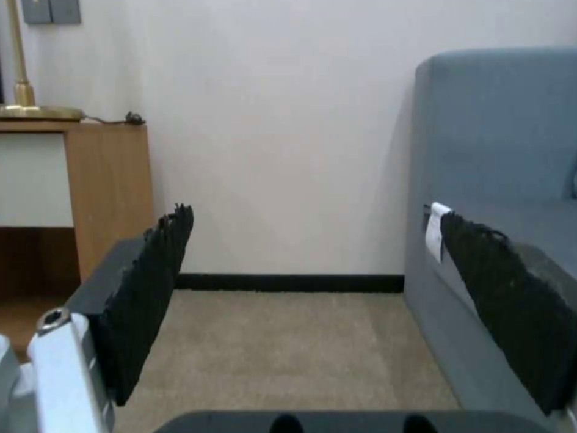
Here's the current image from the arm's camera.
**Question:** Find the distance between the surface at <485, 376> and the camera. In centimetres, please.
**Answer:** ~49.7 centimetres

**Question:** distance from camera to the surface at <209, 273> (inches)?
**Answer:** ~41.3 inches

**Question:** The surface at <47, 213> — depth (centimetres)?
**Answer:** ~62.4 centimetres

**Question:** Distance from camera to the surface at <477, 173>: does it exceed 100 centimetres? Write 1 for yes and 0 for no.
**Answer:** 0

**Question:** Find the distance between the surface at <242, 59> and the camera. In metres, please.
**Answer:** ~0.947 metres

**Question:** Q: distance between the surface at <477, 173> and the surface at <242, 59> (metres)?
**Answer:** ~0.732 metres

